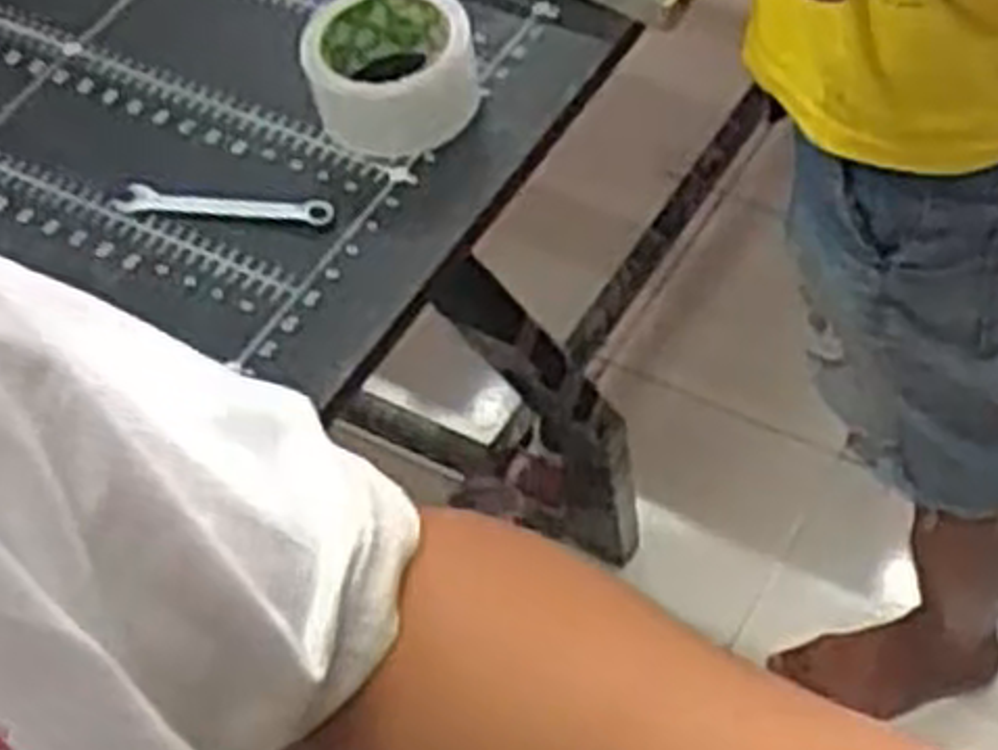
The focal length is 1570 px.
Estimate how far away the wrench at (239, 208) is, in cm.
91.6
